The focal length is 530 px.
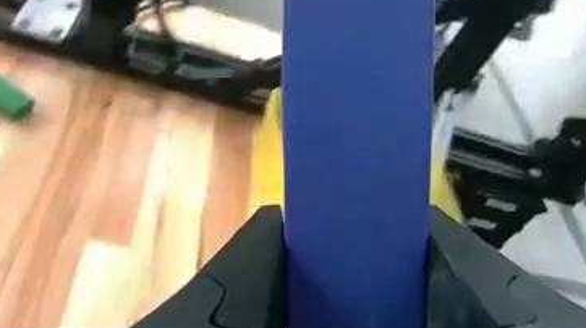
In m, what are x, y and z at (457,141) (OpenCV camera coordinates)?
(0.214, -0.030, 0.682)

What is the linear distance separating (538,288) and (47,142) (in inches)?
18.28

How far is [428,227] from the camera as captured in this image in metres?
0.091

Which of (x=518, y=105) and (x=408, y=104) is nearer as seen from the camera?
(x=408, y=104)

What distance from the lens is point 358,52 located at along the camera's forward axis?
0.283 ft

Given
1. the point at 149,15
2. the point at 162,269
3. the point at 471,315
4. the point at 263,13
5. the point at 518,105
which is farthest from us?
the point at 518,105

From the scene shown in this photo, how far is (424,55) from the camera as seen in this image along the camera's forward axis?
0.284 feet

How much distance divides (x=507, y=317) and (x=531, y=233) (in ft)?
7.455

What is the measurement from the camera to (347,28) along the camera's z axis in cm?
8.6

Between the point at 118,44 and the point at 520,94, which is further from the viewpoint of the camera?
the point at 520,94

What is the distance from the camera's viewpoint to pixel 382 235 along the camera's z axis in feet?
0.297

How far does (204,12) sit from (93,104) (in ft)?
0.787

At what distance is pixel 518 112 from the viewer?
2.812 m

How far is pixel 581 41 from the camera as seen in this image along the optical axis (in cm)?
391.1

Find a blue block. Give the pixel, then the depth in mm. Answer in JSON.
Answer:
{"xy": [358, 123], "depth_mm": 88}

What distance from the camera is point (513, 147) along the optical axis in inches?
28.54

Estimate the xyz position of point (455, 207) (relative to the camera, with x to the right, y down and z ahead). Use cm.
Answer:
(16.0, 4.2, 51.8)

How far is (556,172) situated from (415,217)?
2.282ft
